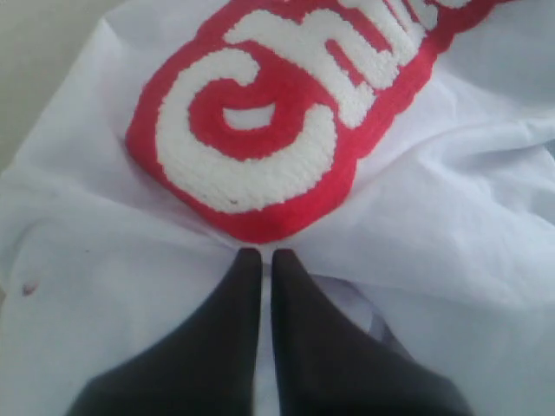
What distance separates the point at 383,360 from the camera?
6.4 cm

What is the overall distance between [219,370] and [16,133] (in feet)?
0.48

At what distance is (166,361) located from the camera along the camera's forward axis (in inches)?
2.45

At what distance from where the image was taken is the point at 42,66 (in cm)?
17.3

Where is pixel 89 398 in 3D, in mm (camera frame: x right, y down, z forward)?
(-22, 25, 51)

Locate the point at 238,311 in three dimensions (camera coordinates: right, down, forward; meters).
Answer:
(-0.007, 0.024, 0.082)

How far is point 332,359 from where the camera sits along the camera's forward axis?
6.4cm

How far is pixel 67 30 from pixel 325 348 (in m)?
0.17

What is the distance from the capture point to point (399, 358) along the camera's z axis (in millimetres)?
65

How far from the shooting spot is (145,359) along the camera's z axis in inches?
2.53

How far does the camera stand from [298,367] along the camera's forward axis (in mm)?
62

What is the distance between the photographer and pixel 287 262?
0.11 meters

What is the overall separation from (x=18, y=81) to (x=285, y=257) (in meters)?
0.13

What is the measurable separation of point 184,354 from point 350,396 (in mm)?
27

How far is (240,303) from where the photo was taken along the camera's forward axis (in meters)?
0.09

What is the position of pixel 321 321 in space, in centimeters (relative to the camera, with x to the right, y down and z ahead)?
(0.8, 2.4, 7.8)
